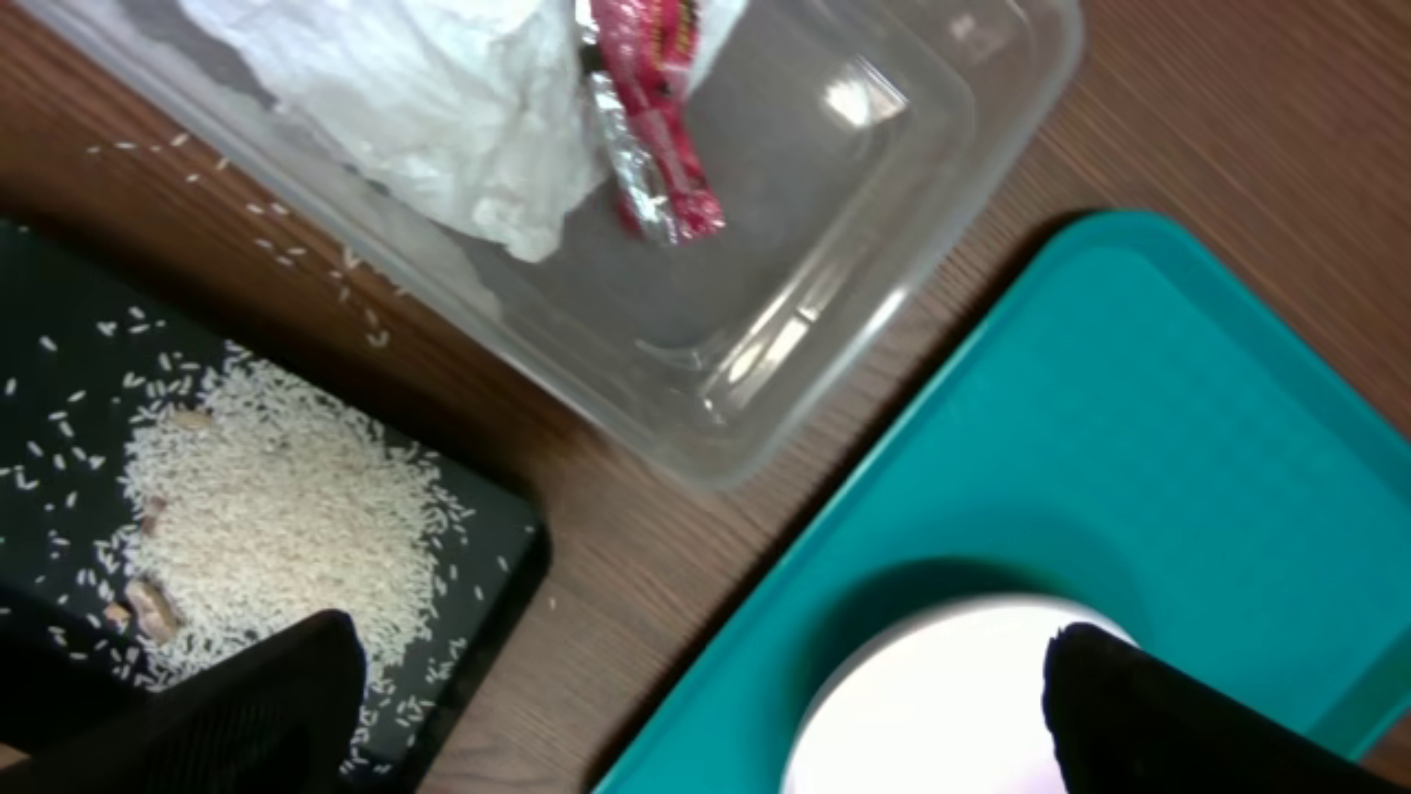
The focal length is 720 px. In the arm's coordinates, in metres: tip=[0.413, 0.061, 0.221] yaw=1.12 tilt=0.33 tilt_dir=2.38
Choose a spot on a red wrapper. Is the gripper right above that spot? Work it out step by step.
Red wrapper: at (649, 34)
Spot straight below the gripper: (661, 454)
Error right in the picture ≈ -0.002 m
Error up in the picture ≈ 0.142 m
Picture right, in the arm's axes = (cos(yaw), sin(yaw)) = (cos(1.12), sin(1.12)) = (0.436, 0.900)
Picture up, in the arm's axes = (-sin(yaw), cos(yaw)) = (-0.900, 0.436)
Move = error right × picture right + error up × picture up = -0.002 × (0.436, 0.900) + 0.142 × (-0.900, 0.436) = (-0.129, 0.060) m
Target = tip + move = (0.413, 0.061) + (-0.129, 0.060) = (0.284, 0.121) m
Distance to move = √((-0.129)² + 0.060²) = 0.142 m
Lined up (within 0.02 m)? 0.142 ≥ 0.02, so no
